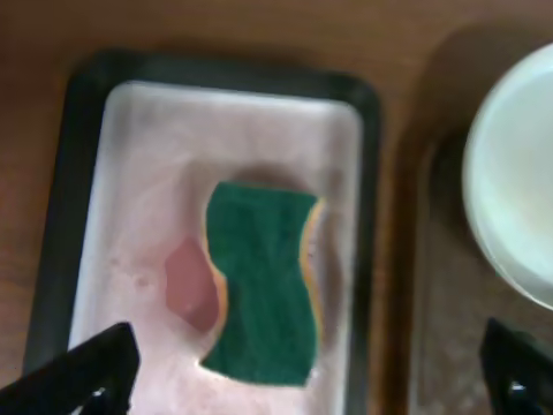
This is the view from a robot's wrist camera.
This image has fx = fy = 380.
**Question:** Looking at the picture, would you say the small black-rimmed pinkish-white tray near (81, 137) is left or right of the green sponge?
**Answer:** left

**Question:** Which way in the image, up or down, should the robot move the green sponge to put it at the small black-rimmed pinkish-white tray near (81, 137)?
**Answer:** up

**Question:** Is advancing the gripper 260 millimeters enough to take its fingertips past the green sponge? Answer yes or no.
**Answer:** yes

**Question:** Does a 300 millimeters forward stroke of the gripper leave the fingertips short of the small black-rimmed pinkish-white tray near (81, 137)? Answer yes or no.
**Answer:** no

